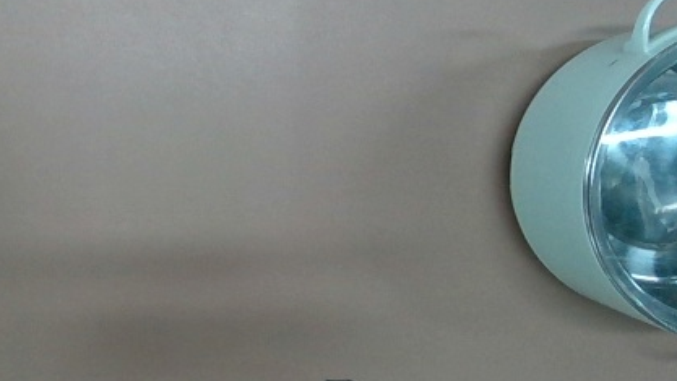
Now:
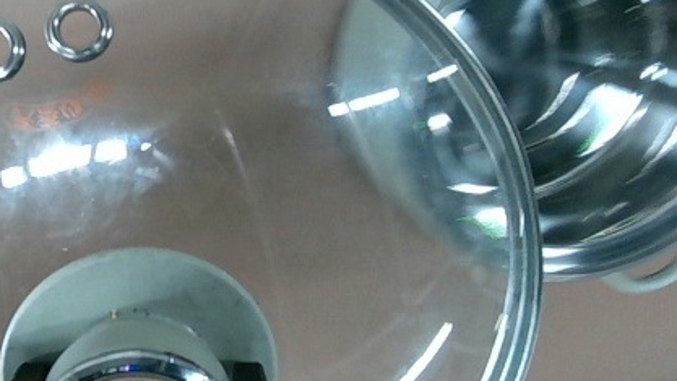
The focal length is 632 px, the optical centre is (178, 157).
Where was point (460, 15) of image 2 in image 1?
[625, 123]
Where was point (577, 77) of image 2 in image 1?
out of view
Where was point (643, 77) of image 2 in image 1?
out of view
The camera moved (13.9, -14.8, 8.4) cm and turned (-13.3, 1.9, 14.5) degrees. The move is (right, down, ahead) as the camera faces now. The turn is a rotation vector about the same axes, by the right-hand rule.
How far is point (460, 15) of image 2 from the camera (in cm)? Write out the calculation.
In image 1: (625, 123)
Lens distortion: small
Without the rotation = (625, 123) rotated by (13.3, -1.9, -14.5) degrees = (578, -140)
Disparity in y = -140 − 15 = -155 px
Pixels from centre = -140 − 157 = -297 px
Depth = (focal length × move down − pixels from centre × move ahead) / disparity = (632 × (-14.8) − (-297) × 8.4) / (-155) = (-9353.6 − (-2494.8)) / (-155) = -6858.8 / (-155) = 44.3 cm
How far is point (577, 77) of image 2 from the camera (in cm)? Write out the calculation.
In image 1: out of view, so can't triangulate
Depth ≈ 45.4 cm
